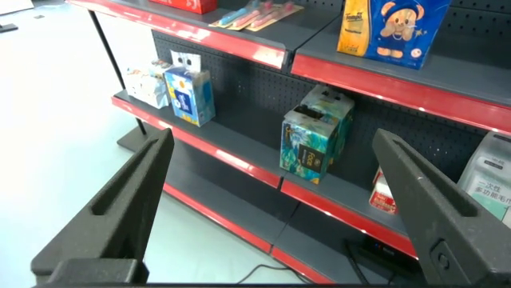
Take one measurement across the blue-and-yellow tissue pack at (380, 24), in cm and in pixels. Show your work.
Physical size ≈ 15.2 cm
Edge pixels: (343, 18), (434, 34)
Size in pixels = √((434 - 343)² + (34 - 18)²) = 92 px
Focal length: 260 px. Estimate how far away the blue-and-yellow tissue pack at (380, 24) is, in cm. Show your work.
Depth = focal length × physical size / size in pixels = 260 × 15.2 / 92 = 43.0 cm
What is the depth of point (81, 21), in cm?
296.9
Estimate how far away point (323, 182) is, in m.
0.776
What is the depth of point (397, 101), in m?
0.454
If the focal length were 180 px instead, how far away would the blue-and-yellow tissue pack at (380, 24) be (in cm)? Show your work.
Depth = focal length × physical size / size in pixels = 180 × 15.2 / 92 = 29.7 cm
